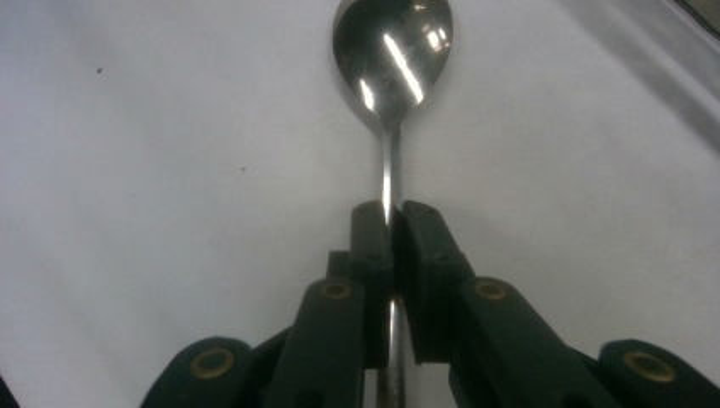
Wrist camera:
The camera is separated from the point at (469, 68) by 0.116 metres.
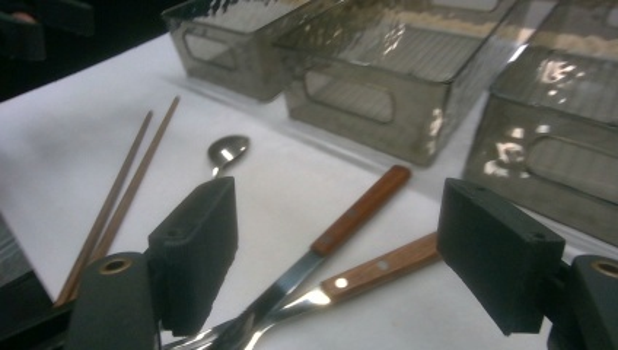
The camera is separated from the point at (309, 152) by 0.282 metres.
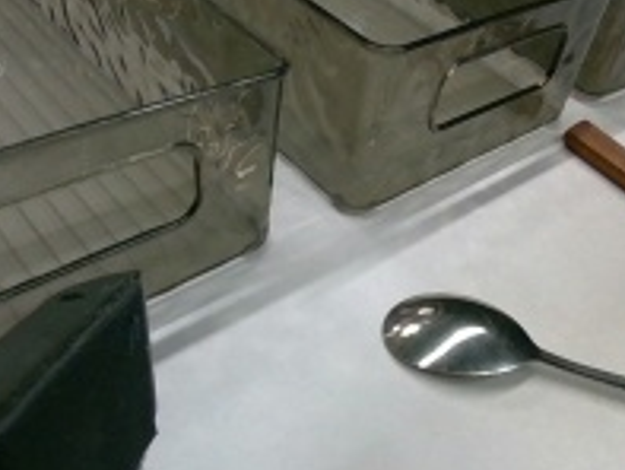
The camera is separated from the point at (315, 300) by 0.247 metres.
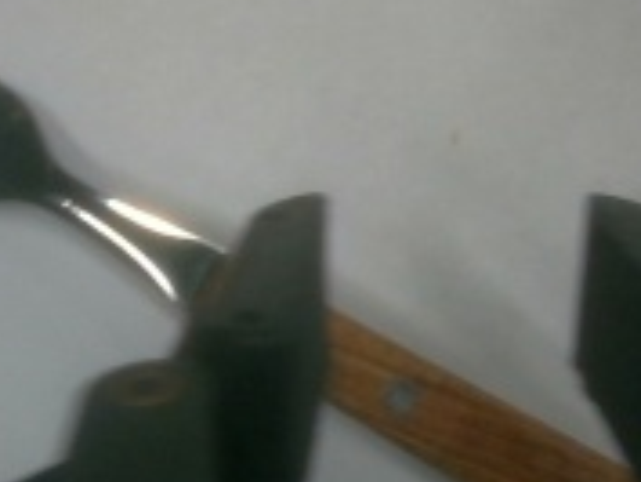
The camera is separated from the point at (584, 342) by 0.097 metres.
